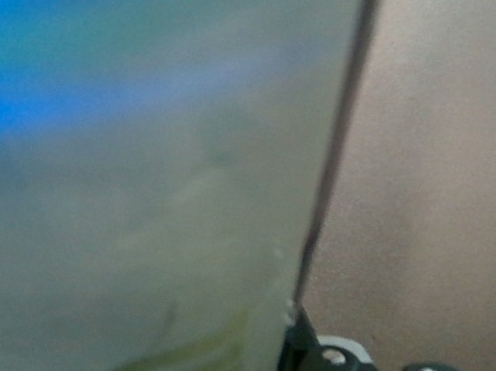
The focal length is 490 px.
> so is the tube at (94, 145) left of the tool tip or what
(yes/no)
yes
> how far away is the tube at (94, 145) from the camera in this shot
[millimeters]
128 mm
> Up or down from the gripper's aim in the wrist cam: how far to the tube at (94, 145) in millimeters?
up 63 mm
